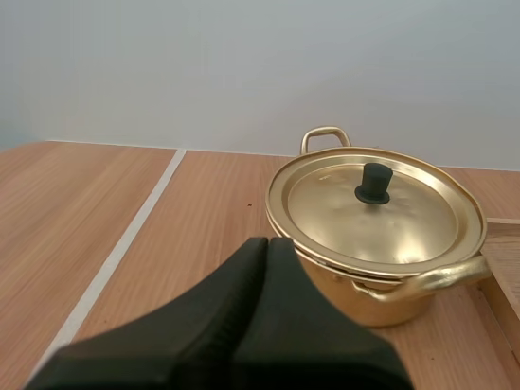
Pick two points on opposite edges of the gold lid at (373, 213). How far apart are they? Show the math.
True size ≈ 16.4 cm
Edges: (275, 175), (476, 253)
Size in the image = √((476 − 275)² + (253 − 175)²) = 216 px
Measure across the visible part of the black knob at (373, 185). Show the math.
True size ≈ 3.0 cm
Edges: (371, 202), (376, 163)
Size in the image = √((376 − 371)² + (202 − 163)²) = 39 px
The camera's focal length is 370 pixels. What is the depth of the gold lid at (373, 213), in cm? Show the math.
Depth = focal length × true size ÷ size in the image = 370 × 16.4 ÷ 216 = 28.1 cm
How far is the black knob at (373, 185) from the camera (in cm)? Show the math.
Depth = focal length × true size ÷ size in the image = 370 × 3.0 ÷ 39 = 28.5 cm
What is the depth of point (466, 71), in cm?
44.6
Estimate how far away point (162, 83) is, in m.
0.45
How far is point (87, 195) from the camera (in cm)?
38.8
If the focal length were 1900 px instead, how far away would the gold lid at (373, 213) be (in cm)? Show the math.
Depth = focal length × true size ÷ size in the image = 1900 × 16.4 ÷ 216 = 144.3 cm
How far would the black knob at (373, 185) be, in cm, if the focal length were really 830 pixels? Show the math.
Depth = focal length × true size ÷ size in the image = 830 × 3.0 ÷ 39 = 63.8 cm
